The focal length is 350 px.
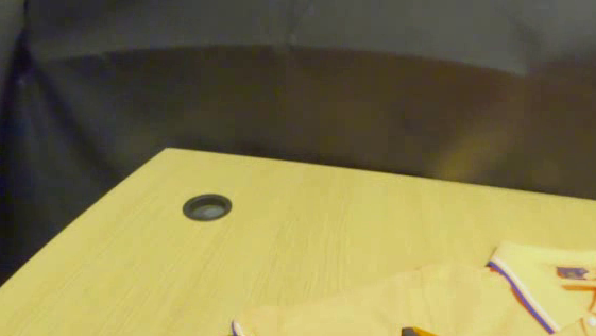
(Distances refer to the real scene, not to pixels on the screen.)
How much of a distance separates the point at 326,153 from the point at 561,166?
1.134 feet

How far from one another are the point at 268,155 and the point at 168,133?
171mm

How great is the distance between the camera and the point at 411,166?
17.30 inches

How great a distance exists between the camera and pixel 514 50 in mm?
328

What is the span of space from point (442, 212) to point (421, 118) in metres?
0.136

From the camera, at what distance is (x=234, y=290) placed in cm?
24.4

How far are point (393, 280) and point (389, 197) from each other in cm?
14.8

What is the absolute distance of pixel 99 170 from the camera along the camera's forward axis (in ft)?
1.932

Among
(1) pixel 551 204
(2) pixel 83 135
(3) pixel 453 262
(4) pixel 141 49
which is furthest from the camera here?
(2) pixel 83 135

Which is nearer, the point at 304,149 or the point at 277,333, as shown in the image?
the point at 277,333

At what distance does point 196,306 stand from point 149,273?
60mm

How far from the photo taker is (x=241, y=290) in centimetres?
24.4

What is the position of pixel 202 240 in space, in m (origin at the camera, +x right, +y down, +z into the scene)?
(-0.090, 0.076, 0.302)

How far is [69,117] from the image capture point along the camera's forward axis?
0.547 metres

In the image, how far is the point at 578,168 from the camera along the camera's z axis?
1.222 feet

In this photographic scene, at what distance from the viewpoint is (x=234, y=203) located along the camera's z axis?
0.366 meters

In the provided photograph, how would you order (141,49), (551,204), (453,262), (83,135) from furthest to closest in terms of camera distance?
(83,135) > (141,49) > (551,204) > (453,262)

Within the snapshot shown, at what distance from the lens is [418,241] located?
0.312m

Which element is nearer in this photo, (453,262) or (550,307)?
(550,307)

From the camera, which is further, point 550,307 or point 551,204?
point 551,204

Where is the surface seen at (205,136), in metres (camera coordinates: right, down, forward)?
(-0.140, -0.055, 0.499)

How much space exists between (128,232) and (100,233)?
0.105ft

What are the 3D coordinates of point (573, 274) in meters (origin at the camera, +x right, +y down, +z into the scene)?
(0.271, 0.116, 0.237)
